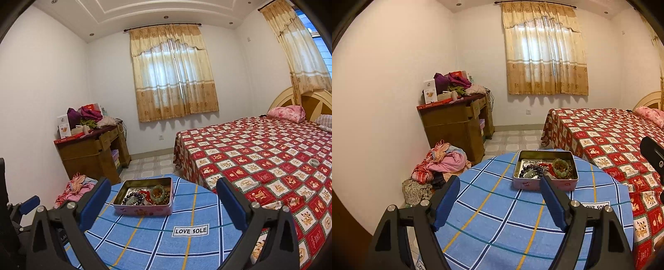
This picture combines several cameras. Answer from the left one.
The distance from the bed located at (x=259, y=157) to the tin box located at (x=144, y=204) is 0.60 m.
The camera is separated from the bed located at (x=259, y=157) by 0.52 m.
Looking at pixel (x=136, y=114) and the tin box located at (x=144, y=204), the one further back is pixel (x=136, y=114).
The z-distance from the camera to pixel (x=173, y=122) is 2.29 m.
